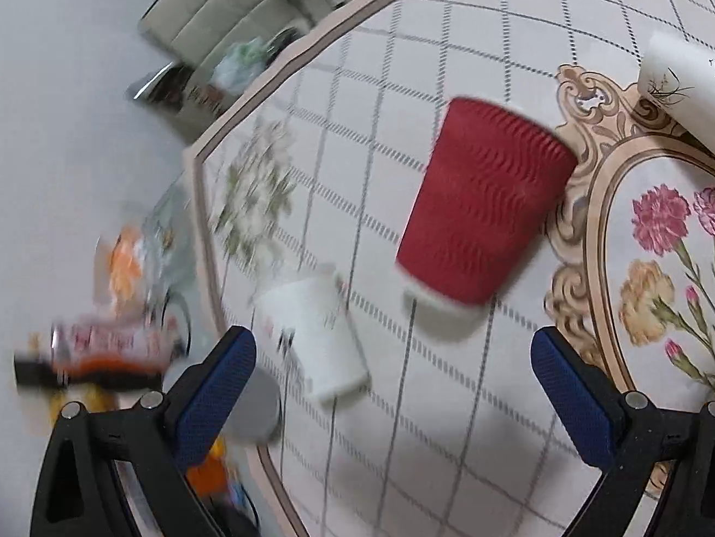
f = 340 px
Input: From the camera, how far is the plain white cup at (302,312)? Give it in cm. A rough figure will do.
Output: about 22 centimetres
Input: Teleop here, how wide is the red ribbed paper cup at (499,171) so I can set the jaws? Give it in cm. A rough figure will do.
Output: about 7 centimetres
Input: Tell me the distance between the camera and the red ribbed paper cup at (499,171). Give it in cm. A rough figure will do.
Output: about 16 centimetres
